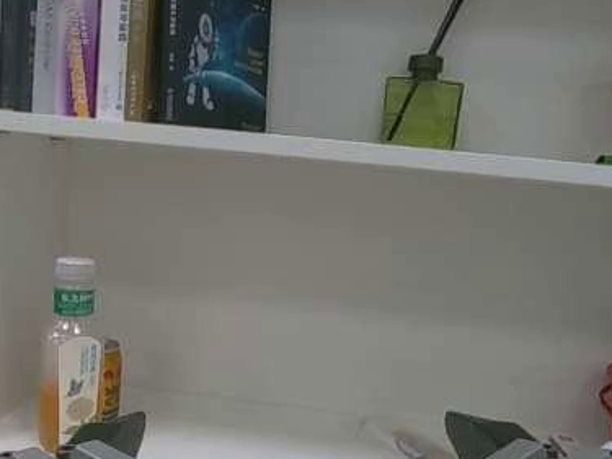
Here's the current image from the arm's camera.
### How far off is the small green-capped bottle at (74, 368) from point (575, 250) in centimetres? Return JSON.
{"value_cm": 59.1}

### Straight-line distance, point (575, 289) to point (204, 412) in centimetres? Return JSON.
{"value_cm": 47.6}

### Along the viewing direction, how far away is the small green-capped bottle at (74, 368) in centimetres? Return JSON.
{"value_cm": 61.2}

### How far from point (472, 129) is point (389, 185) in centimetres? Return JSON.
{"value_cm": 11.6}

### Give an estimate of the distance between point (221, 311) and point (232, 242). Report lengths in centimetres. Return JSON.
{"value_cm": 9.0}

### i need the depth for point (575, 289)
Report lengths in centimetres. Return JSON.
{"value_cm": 79.9}

